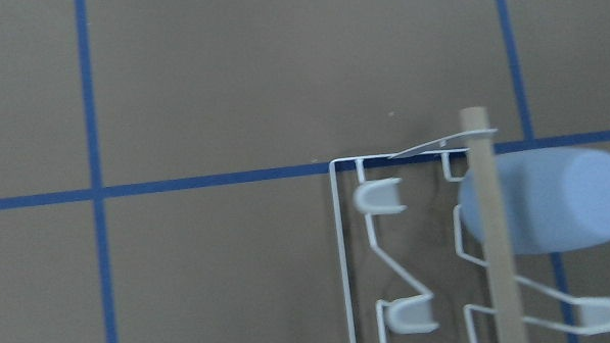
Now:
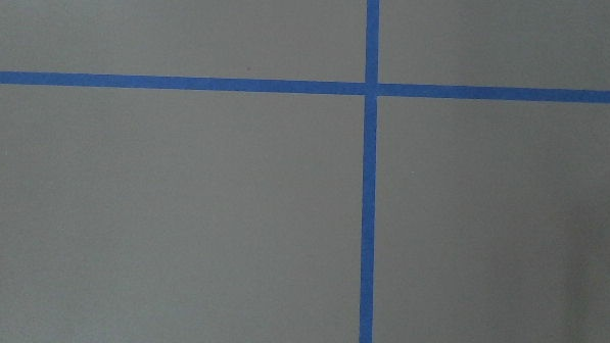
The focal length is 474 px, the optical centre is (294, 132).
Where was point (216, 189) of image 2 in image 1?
out of view
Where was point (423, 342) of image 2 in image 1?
out of view
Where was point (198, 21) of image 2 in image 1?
out of view
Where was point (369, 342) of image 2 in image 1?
out of view
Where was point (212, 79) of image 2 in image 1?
out of view
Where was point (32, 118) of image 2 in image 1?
out of view
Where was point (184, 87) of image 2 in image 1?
out of view
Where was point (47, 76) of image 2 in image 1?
out of view
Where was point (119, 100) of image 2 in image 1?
out of view
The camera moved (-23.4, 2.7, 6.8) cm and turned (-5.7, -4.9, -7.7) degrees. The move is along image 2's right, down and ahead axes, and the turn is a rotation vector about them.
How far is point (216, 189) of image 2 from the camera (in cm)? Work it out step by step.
In image 1: out of view, so can't triangulate
Estimated depth ≈ 37.2 cm
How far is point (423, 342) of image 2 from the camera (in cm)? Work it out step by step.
In image 1: out of view, so can't triangulate
Estimated depth ≈ 36.3 cm
